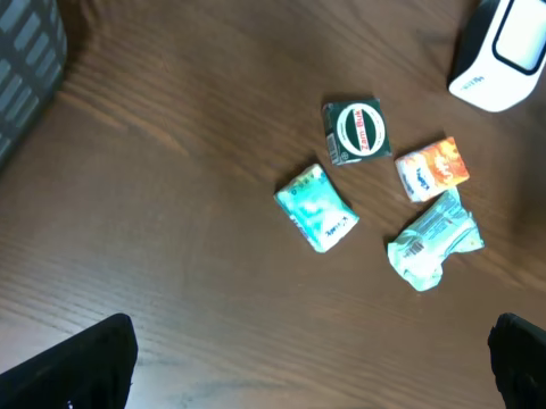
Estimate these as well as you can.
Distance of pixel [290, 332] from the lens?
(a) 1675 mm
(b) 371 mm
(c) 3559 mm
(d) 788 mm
(b)
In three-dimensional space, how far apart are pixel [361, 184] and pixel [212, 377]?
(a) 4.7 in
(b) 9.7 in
(b)
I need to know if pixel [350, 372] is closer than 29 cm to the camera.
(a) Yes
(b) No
(b)
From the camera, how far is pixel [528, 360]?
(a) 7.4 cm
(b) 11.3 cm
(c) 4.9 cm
(a)
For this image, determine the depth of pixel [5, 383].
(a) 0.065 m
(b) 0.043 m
(a)
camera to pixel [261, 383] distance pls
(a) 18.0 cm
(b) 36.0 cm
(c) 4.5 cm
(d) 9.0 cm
(b)
